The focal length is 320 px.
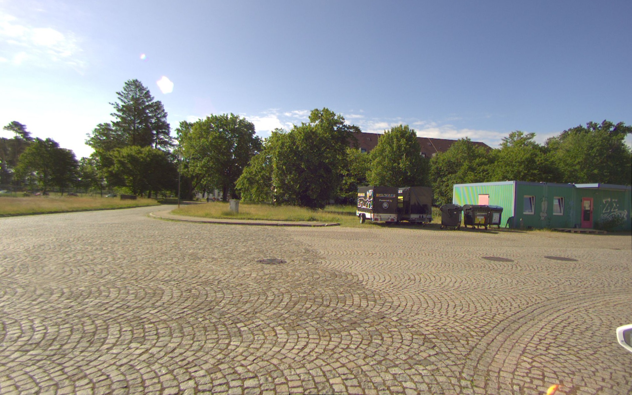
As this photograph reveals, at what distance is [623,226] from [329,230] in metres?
23.4

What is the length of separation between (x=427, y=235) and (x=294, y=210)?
9.76m

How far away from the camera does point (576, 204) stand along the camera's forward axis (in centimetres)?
2236

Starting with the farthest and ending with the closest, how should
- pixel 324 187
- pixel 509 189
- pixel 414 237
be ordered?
pixel 324 187 → pixel 509 189 → pixel 414 237

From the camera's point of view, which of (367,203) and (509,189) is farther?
(509,189)

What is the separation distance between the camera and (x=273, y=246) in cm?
981

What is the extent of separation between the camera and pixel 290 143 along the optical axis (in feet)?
124

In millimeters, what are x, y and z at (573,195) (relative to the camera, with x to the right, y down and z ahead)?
(17581, -300, 22313)

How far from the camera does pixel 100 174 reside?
62483mm

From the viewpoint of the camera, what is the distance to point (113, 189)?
69635 millimetres

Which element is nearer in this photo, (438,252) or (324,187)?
(438,252)

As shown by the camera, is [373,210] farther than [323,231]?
Yes

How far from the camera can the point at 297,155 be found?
36076mm

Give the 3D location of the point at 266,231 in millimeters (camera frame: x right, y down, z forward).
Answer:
(-2237, 1312, 13982)

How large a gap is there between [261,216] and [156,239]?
417 inches

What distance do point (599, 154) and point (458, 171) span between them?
71.1 feet

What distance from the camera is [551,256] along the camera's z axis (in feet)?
31.5

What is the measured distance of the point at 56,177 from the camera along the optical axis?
63422 mm

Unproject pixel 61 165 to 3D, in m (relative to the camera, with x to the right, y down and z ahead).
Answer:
(-50.54, -6.60, 63.60)

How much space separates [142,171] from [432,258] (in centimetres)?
6860

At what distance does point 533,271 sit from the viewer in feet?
24.5

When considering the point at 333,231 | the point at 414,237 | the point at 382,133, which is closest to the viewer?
the point at 414,237

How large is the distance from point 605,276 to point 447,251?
3.69 m
